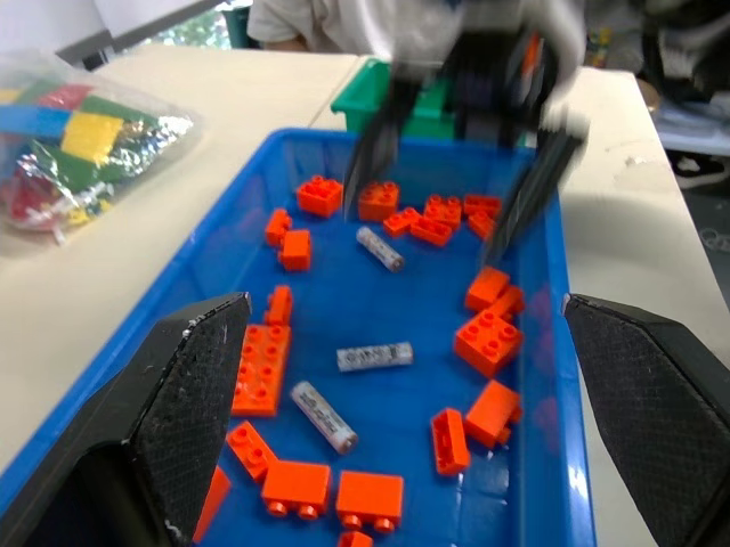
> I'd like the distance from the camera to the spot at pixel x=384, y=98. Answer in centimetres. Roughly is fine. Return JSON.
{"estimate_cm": 22}
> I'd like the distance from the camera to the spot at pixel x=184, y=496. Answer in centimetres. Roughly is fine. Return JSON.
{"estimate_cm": 7}
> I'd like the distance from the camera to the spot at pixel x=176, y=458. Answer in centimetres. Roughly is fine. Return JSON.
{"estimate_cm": 7}
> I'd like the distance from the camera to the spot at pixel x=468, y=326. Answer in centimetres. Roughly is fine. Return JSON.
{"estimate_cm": 28}
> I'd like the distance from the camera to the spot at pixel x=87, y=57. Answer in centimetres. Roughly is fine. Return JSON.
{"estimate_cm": 86}
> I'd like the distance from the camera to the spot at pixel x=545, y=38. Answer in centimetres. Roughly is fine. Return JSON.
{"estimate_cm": 19}
